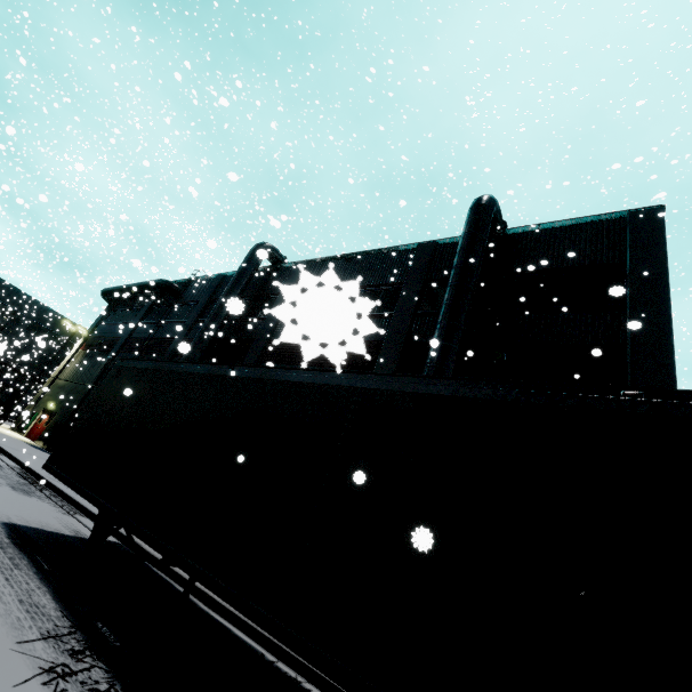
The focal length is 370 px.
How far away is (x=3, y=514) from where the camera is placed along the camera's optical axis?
8.18 metres

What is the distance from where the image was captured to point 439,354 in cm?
1142

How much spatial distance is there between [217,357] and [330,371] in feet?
57.1

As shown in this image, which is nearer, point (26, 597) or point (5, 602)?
point (5, 602)

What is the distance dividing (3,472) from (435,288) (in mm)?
17760

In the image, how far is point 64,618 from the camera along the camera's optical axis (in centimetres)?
487

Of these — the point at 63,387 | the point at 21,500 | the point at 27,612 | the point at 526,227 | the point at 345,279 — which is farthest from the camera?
the point at 63,387

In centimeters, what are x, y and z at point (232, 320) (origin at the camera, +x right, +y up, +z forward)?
(-704, 166, 2252)

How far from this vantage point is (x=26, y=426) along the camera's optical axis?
28.5 m

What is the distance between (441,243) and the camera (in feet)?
56.1

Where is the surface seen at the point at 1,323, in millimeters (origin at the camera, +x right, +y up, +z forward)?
(-45416, 3078, 47714)

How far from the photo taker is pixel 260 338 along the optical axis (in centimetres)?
1956

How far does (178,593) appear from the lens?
24.5 feet

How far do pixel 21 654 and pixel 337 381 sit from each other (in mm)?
4369

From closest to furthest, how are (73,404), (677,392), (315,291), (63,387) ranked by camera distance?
1. (315,291)
2. (677,392)
3. (73,404)
4. (63,387)

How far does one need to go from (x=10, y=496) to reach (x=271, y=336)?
1177 cm

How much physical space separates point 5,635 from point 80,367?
32158 millimetres

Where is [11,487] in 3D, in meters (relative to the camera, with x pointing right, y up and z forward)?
(-10.25, -4.29, 11.17)

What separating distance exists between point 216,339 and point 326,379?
61.6 feet

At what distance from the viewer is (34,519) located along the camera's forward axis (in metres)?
8.83

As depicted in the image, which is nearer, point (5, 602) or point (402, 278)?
point (5, 602)

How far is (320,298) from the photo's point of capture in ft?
2.19

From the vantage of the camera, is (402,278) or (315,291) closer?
(315,291)
